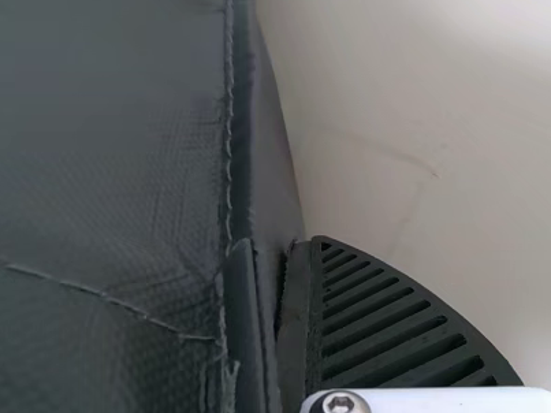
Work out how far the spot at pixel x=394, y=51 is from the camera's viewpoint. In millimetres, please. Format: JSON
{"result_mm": 203}
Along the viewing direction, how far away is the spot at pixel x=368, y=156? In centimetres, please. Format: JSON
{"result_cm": 19.7}
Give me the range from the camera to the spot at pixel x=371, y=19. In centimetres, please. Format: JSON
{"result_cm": 21.5}
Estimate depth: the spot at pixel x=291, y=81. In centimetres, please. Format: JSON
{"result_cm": 23.8}
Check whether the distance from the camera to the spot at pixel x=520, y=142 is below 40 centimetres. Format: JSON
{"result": true}
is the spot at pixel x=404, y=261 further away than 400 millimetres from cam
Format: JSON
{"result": false}
